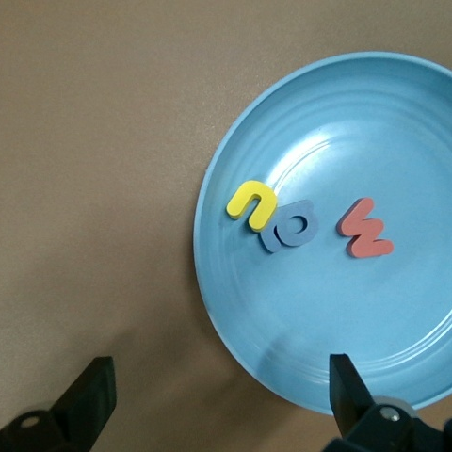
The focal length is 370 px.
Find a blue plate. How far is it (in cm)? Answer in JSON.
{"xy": [392, 129], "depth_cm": 21.2}
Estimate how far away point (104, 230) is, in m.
0.20
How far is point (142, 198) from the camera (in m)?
0.20
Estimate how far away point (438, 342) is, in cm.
21.9
